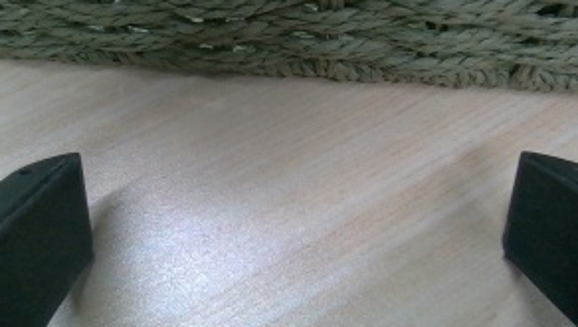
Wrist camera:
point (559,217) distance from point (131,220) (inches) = 3.4
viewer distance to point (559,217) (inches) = 3.1
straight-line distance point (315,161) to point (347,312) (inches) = 1.4
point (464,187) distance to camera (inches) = 4.4
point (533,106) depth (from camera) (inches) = 4.8
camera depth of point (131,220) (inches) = 3.9
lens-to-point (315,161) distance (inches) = 4.3
